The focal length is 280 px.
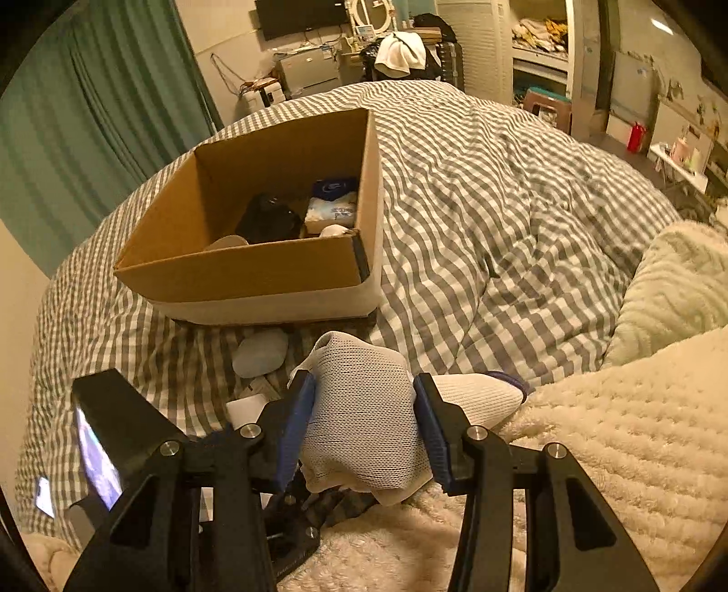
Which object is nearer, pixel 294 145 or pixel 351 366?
pixel 351 366

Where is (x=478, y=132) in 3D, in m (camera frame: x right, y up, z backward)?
(0.191, 0.290, -0.377)

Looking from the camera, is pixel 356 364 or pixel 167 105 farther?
pixel 167 105

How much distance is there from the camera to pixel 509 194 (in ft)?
0.983

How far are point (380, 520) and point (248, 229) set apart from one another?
28.6 centimetres

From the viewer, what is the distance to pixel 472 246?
0.275 meters

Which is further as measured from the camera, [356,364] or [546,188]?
[546,188]

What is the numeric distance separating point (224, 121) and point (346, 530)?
264.4cm

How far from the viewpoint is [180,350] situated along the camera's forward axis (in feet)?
0.822

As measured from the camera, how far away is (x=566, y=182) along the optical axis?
0.281 m

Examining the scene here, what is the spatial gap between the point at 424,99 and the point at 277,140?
0.497 metres

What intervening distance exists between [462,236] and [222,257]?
233 mm

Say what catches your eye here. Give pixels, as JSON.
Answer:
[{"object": "bundled mesh cloth", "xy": [364, 410]}]

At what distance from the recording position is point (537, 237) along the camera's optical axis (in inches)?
9.89

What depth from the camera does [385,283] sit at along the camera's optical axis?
0.244 metres

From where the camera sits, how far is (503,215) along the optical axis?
0.277 meters

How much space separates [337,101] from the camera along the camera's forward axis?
560mm

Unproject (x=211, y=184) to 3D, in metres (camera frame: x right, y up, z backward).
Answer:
(-0.194, 0.154, -0.295)
